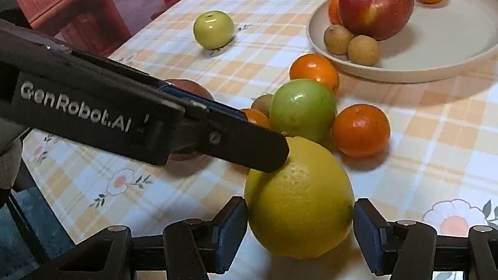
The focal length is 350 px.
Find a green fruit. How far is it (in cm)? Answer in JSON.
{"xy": [302, 109], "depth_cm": 21.8}
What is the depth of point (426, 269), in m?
0.071
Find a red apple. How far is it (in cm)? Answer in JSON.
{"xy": [377, 4], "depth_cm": 27.0}
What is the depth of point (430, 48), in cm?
28.6
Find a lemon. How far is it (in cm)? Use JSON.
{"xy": [302, 204], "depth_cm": 13.1}
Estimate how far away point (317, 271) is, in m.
0.176
